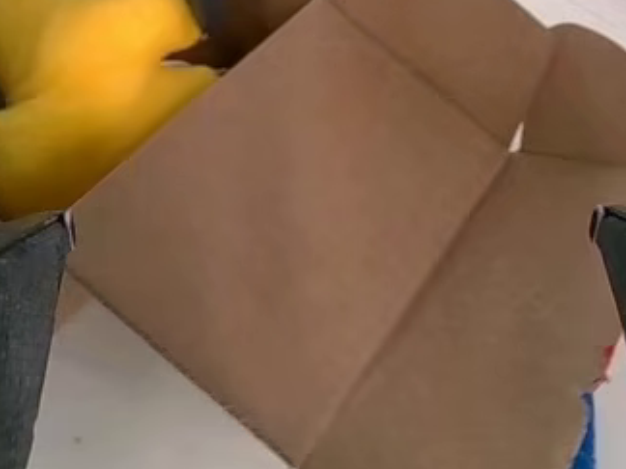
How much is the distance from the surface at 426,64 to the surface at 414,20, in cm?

1.7cm

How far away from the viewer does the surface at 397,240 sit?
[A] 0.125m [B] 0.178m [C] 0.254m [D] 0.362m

C

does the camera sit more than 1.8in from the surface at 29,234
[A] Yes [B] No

A

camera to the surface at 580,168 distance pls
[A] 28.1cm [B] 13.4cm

A

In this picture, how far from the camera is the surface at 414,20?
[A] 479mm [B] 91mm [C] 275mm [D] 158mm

C

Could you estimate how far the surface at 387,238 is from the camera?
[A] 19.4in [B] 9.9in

B

